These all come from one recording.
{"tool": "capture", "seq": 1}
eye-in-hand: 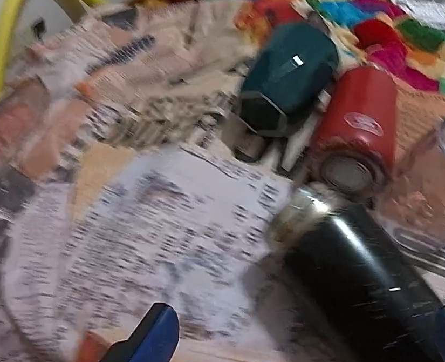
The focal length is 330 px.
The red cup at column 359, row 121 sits 0.202 m from the camera.
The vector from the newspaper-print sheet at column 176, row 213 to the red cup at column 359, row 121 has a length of 0.136 m.
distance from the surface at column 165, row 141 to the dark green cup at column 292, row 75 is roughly 0.117 m
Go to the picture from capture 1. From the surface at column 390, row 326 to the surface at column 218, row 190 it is 0.146 m.
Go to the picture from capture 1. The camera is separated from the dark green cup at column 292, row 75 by 0.234 m.
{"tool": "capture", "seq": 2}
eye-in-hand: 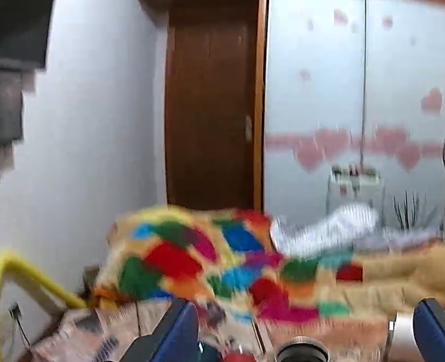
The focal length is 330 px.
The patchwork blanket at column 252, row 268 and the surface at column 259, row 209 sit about 1.372 m from each other.
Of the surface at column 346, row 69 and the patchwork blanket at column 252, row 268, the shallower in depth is the patchwork blanket at column 252, row 268.
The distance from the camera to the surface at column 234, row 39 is 2.819 m.
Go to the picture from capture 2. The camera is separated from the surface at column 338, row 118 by 2.200 m.
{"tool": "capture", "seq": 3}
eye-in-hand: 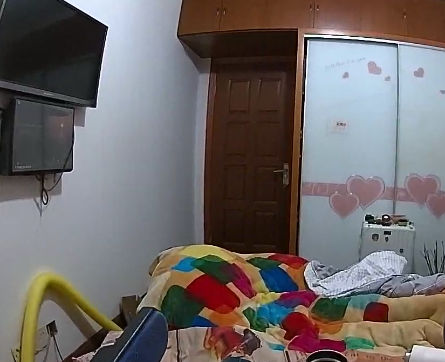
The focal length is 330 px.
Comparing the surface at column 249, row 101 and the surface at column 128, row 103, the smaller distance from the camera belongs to the surface at column 128, row 103.
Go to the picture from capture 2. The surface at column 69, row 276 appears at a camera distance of 1.662 m.
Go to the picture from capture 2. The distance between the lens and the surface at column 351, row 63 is 2.115 m.
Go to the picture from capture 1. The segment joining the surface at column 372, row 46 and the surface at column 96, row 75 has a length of 0.496 m.
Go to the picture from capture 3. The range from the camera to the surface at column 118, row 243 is 1.950 m.
